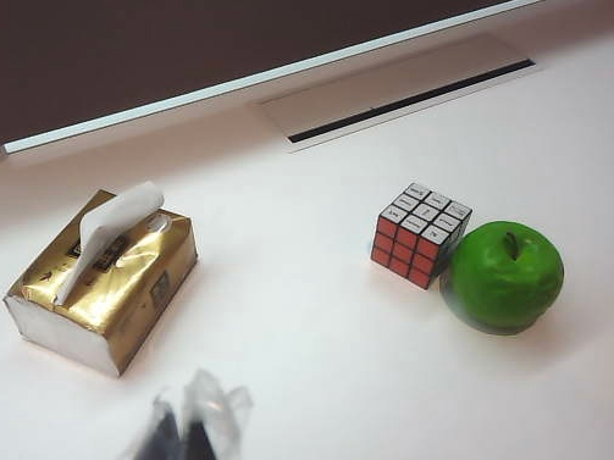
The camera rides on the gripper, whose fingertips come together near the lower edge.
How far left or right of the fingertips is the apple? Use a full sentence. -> Compared with the fingertips, the apple sits off to the side by 0.210 m right.
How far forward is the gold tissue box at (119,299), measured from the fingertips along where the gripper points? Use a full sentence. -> The fingertips would come level with the gold tissue box after a forward move of 0.273 m.
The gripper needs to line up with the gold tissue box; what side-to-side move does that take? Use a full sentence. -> For the fingers to line up with the gold tissue box, the hand should shift 0.081 m left.
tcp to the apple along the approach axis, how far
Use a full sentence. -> Depth-wise, along the approach, the apple lies in front of the fingers by 0.280 m.
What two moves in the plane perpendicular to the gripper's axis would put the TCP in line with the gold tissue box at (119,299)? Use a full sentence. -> The sideways and vertical offset from the gripper's axis to the gold tissue box at (119,299) is 0.081 m left and 0.181 m down.
